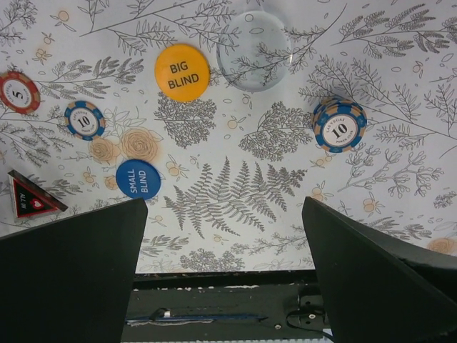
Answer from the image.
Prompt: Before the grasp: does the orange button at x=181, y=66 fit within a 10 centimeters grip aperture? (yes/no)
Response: yes

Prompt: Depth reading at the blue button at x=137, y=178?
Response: The depth is 29.9 centimeters.

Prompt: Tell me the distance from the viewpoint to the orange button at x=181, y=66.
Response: 24.4 centimeters from the camera.

